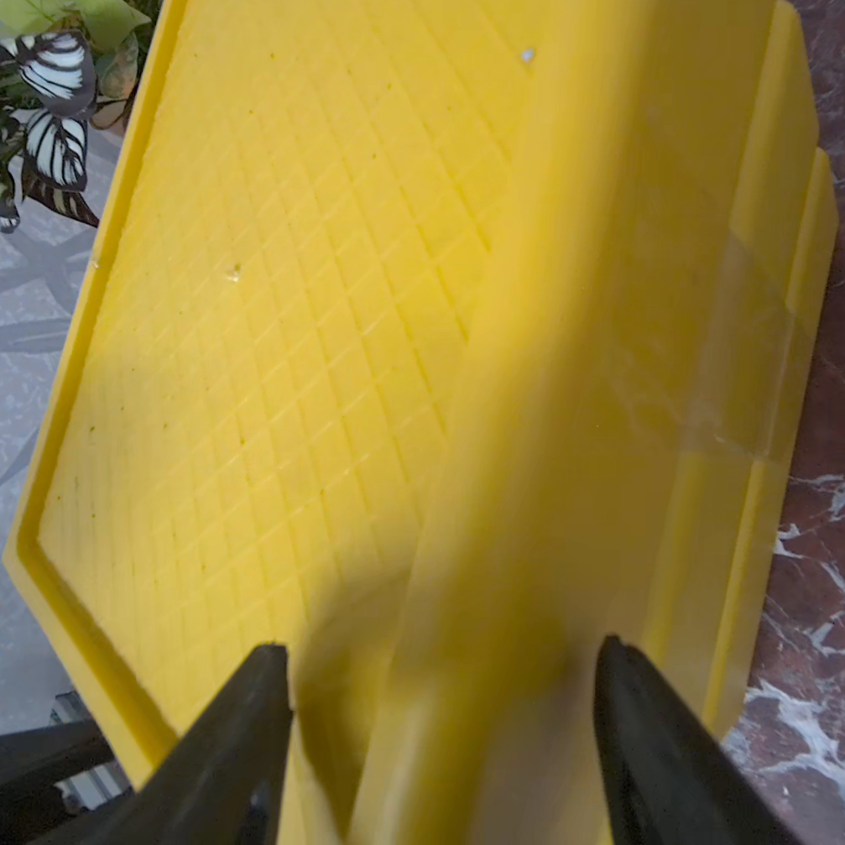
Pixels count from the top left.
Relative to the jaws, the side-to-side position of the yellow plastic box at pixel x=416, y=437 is 0.005 metres left.
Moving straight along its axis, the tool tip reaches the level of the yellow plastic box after 0.014 metres.
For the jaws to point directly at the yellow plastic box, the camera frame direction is up.
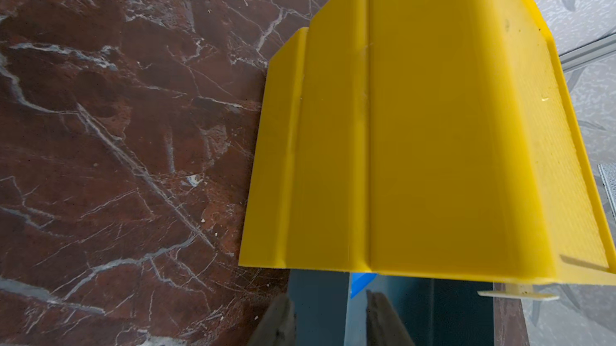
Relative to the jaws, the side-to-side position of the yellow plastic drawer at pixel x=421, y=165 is 0.041 metres right.
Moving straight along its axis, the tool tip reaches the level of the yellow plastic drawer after 0.045 metres.
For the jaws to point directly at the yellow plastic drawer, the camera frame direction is up.
